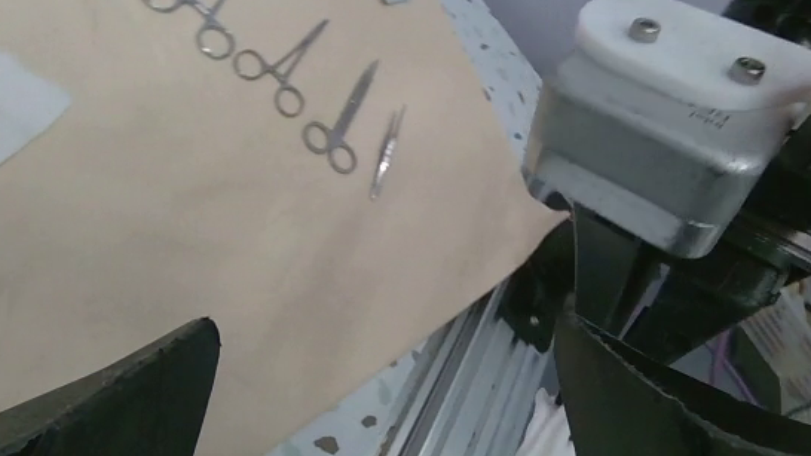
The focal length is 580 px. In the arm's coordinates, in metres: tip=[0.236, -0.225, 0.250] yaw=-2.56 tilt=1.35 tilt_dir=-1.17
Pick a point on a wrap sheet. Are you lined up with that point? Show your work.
Wrap sheet: at (173, 202)
Going straight down, the gripper lands at: (124, 417)
Error right in the picture ≈ 0.003 m
Error up in the picture ≈ 0.133 m
Picture right, in the arm's axes = (cos(yaw), sin(yaw)) = (cos(-2.56), sin(-2.56)) = (-0.836, -0.549)
Picture up, in the arm's axes = (-sin(yaw), cos(yaw)) = (0.549, -0.836)
Move = error right × picture right + error up × picture up = 0.003 × (-0.836, -0.549) + 0.133 × (0.549, -0.836) = (0.071, -0.113) m
New position = tip + move = (0.236, -0.225) + (0.071, -0.113) = (0.307, -0.338) m
Length of the move = √(0.071² + (-0.113)²) = 0.133 m
Lined up (within 0.02 m)? 0.133 ≥ 0.02, so no
